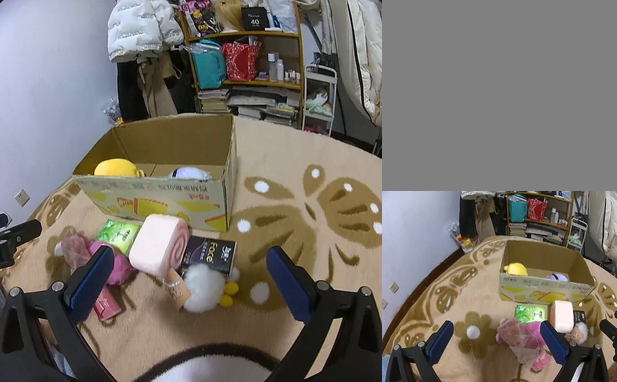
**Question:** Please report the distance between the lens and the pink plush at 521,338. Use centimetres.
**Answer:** about 17.1 cm

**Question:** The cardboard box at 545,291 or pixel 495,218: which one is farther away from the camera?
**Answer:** pixel 495,218

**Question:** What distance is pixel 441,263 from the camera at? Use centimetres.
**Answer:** about 110.5 cm

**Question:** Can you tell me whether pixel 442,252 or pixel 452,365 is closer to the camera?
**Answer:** pixel 452,365

